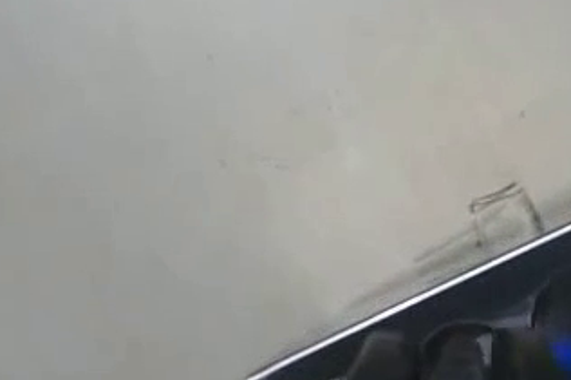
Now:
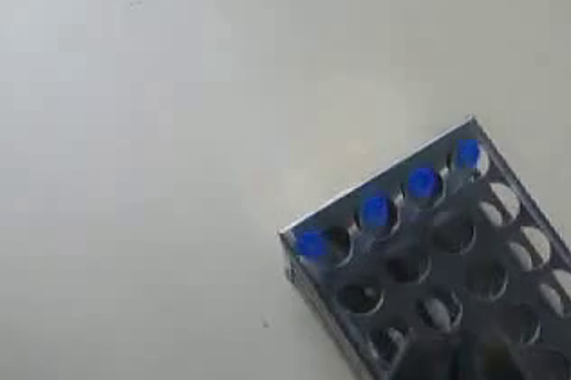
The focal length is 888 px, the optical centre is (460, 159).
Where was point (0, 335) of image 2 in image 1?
out of view
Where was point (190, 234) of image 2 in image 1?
[166, 239]
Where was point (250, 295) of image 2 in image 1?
[255, 367]
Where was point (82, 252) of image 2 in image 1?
out of view
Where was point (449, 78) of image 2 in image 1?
out of view
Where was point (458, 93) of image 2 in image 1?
out of view
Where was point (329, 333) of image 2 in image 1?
out of view
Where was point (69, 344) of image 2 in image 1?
out of view
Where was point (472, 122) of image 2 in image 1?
out of view
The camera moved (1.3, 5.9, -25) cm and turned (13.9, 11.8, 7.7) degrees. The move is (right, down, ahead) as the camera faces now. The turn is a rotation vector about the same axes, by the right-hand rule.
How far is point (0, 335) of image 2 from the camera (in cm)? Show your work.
Same point in image 1: out of view, so can't triangulate
Estimated depth ≈ 44.8 cm
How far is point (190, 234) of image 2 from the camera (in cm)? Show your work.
Same point in image 1: (166, 239)
Lens distortion: small
Corrected for the turn = (166, 239) rotated by (-13.9, -11.8, -7.7) degrees = (-50, 546)
Disparity in y = 546 − 234 = 312 px
Pixels from centre = 546 − 159 = 387 px
Depth = (focal length × move down − pixels from centre × move ahead) ÷ disparity = (888 × 5.9 − 387 × (-25)) ÷ 312 = (5239.2 − (-9675)) ÷ 312 = 14914.2 ÷ 312 = 47.8 cm
